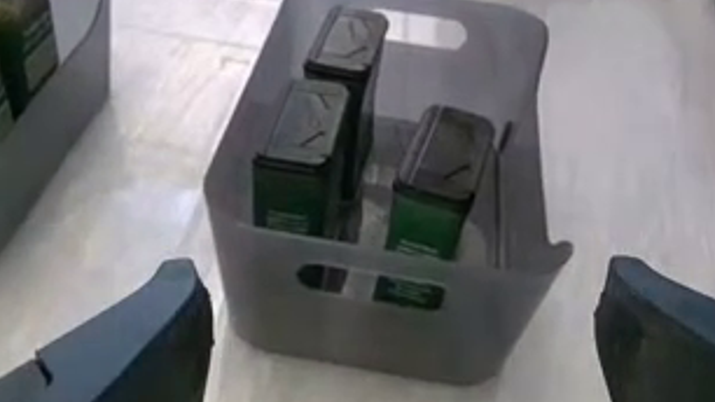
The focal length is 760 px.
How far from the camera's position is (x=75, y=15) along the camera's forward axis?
0.45m

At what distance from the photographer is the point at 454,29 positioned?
423mm

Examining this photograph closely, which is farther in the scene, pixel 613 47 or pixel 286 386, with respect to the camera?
pixel 613 47

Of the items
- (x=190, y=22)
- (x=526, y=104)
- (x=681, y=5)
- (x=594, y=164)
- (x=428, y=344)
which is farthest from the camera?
(x=681, y=5)

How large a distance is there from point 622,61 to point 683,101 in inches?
2.11

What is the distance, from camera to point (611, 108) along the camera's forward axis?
505 millimetres

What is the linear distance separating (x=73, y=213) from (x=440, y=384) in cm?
20.5

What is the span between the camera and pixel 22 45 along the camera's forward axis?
1.354 feet

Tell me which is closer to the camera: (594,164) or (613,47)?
(594,164)

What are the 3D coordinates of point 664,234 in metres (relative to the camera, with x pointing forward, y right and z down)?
(0.418, 0.167, 0.018)

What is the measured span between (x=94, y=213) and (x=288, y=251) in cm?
15.1

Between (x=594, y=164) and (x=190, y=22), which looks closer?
(x=594, y=164)

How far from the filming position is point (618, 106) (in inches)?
19.98

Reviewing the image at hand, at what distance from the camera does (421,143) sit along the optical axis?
31.4 centimetres

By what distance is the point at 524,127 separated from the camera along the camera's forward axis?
0.40m

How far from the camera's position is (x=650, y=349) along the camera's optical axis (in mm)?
91

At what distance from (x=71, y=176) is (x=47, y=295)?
0.274 ft

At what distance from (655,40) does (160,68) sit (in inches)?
14.48

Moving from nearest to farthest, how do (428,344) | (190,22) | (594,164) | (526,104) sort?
(428,344), (526,104), (594,164), (190,22)

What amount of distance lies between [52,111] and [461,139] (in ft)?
0.71

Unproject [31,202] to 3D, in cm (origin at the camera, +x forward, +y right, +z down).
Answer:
(38.7, -17.0, 0.1)

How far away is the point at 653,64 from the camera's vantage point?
21.66 inches

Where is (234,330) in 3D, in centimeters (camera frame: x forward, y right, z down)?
(34.6, -5.6, 5.9)
